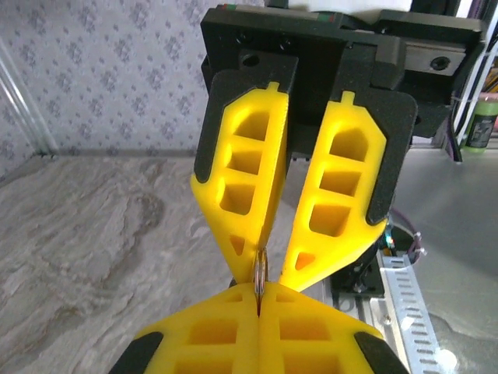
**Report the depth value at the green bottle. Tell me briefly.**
In this image, the depth of the green bottle is roughly 0.635 m.

